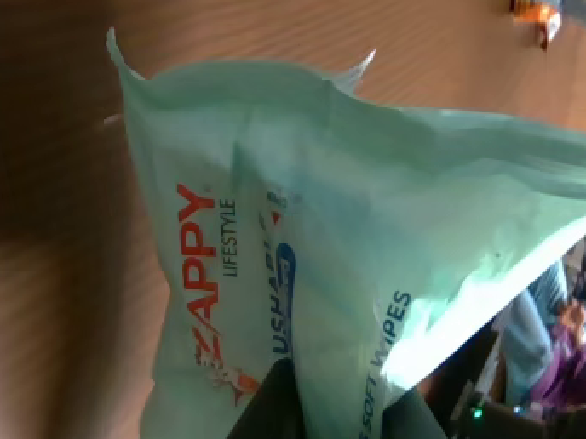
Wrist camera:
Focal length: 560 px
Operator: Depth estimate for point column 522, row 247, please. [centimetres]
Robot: 9.1cm
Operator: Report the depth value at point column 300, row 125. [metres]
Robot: 0.094m
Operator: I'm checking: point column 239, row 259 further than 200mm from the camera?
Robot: no
